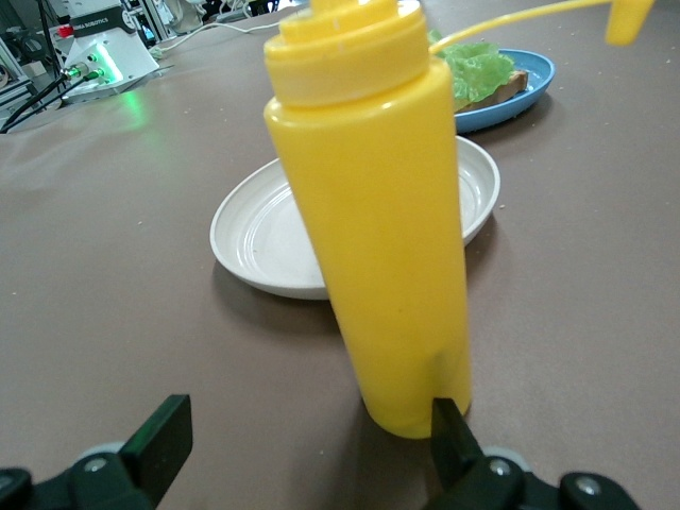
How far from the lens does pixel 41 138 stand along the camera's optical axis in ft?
2.36

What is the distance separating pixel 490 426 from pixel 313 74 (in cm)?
14.8

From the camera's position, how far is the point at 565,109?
36.9cm

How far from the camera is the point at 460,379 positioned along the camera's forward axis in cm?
15.0

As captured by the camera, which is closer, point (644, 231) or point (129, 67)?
point (644, 231)

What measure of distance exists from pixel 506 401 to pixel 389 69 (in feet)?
0.48

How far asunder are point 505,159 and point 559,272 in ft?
0.44

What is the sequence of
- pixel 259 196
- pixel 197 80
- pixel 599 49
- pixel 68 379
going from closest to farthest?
1. pixel 68 379
2. pixel 259 196
3. pixel 599 49
4. pixel 197 80

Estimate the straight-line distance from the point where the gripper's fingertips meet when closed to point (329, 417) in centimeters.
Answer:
2.5

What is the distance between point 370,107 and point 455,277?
6.0 cm

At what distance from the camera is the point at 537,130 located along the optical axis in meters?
0.35

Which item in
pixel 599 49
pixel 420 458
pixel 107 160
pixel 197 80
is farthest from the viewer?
pixel 197 80

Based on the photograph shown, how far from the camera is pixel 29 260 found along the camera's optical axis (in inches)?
14.59

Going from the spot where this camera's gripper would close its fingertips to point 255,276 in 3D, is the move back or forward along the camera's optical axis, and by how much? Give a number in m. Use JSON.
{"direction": "forward", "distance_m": 0.069}

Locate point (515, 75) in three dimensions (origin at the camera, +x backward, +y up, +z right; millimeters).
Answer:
(-399, 177, 169)

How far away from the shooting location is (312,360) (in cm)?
21.2

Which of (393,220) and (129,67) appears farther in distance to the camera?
(129,67)

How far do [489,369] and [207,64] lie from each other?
0.96 metres

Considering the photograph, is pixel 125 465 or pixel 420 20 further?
pixel 125 465

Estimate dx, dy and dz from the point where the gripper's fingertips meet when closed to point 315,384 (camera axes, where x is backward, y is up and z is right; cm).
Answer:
(-3.6, -0.2, -0.3)

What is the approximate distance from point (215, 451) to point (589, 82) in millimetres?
455

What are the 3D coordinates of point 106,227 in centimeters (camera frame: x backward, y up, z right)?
(-38.8, 2.8, -22.4)

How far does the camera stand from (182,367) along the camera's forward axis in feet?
0.75

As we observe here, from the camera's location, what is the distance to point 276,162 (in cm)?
35.3

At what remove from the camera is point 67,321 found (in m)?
0.29

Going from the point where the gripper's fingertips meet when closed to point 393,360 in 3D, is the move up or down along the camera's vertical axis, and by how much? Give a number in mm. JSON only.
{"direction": "up", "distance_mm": 25}

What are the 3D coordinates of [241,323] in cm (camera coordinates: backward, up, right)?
(-24.5, -4.0, -6.0)
